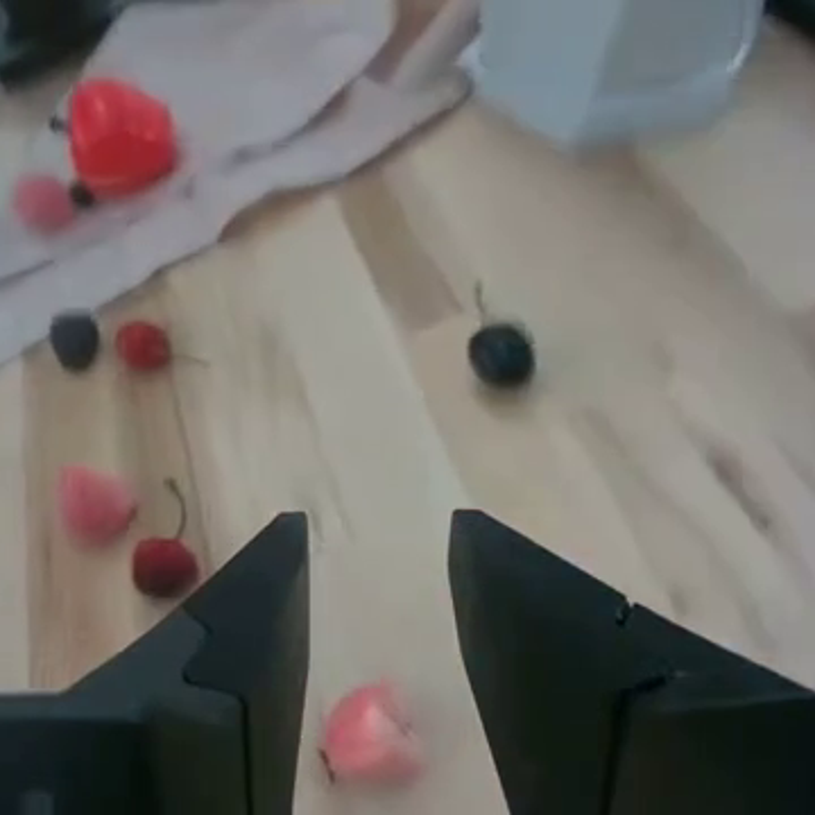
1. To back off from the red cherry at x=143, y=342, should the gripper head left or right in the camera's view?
Right
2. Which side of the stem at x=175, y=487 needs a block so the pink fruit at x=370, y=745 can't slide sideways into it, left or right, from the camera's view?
Right
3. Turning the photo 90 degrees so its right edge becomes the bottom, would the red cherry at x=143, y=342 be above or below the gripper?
Above
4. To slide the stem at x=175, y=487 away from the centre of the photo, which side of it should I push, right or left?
Right
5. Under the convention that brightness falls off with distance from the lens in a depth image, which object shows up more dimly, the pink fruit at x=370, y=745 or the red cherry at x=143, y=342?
The red cherry
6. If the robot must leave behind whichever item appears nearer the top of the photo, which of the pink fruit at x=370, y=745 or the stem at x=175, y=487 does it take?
The pink fruit
